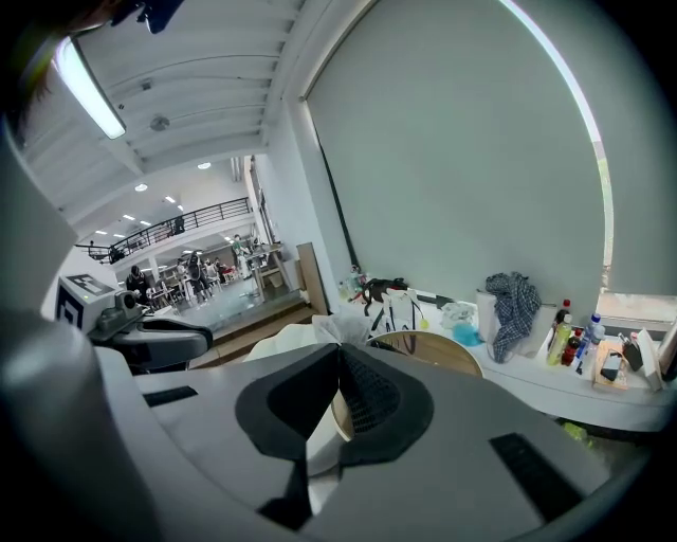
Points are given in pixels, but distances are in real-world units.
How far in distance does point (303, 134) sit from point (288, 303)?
2.12 metres

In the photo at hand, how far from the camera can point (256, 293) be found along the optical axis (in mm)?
2878

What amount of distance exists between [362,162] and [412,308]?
41.86 inches

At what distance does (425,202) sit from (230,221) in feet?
21.43

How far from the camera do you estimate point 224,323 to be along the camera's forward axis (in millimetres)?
2005

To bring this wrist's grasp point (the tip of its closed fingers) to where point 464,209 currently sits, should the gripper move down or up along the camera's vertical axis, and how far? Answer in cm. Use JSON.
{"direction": "up", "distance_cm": 33.4}

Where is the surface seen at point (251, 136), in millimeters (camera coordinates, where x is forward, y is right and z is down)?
(1821, -1334, -1987)

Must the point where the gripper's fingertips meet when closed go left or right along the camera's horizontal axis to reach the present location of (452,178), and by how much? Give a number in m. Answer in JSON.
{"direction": "right", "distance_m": 0.543}

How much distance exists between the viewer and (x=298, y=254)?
7.291ft

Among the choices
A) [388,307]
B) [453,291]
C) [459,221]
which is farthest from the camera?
[388,307]

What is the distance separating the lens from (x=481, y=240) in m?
0.60

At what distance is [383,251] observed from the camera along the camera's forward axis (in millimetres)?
1220

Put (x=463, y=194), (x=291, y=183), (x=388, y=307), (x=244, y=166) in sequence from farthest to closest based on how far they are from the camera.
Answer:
(x=244, y=166), (x=291, y=183), (x=388, y=307), (x=463, y=194)

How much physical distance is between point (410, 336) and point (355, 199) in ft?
3.54

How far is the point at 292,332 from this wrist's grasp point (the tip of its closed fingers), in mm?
1094

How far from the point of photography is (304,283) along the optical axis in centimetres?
239.8

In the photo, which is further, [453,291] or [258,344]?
[258,344]

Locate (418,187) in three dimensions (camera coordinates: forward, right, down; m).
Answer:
(0.791, 0.436, -0.449)

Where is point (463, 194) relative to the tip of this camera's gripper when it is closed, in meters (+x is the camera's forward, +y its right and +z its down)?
(0.495, 0.584, -0.399)

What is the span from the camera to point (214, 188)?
4.61 metres

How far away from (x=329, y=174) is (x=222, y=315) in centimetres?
261.5

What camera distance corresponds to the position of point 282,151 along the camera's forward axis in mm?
1580

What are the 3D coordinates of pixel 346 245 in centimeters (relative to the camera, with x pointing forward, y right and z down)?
(157.8, 6.2, -23.1)

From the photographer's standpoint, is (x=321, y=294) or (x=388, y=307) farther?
(x=321, y=294)

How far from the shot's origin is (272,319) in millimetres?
2068

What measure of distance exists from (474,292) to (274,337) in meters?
1.32

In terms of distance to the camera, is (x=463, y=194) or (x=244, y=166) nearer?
(x=463, y=194)
